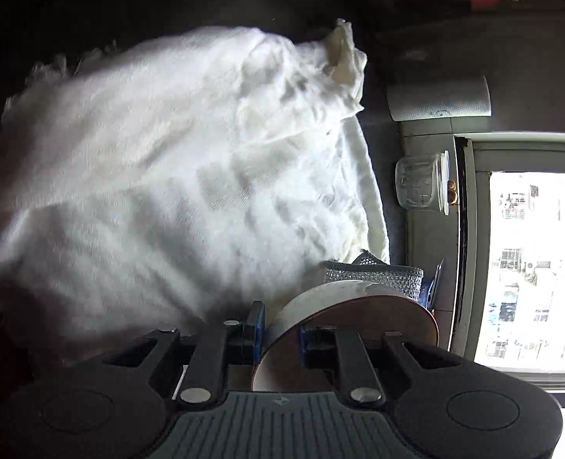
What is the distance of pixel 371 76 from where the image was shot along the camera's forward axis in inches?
14.08

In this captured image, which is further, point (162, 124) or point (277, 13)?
point (277, 13)

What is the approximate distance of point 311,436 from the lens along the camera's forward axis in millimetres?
46

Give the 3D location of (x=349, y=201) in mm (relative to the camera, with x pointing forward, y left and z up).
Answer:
(257, -60, 25)

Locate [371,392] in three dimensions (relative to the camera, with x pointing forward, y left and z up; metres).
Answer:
(0.060, -0.022, -0.039)

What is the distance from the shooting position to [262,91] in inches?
5.56

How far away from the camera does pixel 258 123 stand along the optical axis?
5.61 inches

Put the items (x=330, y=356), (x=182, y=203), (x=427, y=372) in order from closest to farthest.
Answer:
(x=427, y=372)
(x=330, y=356)
(x=182, y=203)

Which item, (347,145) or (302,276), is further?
(347,145)

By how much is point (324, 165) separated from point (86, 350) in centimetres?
20.3

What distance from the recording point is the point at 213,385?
0.201 feet

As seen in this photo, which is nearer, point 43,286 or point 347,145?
point 43,286

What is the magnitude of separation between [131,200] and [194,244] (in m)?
0.037

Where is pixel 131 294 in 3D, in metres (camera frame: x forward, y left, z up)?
(0.102, 0.060, -0.026)

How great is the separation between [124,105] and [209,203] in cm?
6.1

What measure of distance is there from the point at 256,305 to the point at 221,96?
0.101 metres

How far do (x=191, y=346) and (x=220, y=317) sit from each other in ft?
0.176

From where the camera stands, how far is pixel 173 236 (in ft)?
0.386

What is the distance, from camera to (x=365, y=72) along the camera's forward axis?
0.336 m

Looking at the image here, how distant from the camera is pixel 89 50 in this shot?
0.259 ft

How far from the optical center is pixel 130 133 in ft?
0.293

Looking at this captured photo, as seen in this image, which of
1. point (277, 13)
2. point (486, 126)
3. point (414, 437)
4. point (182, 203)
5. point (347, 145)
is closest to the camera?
point (414, 437)
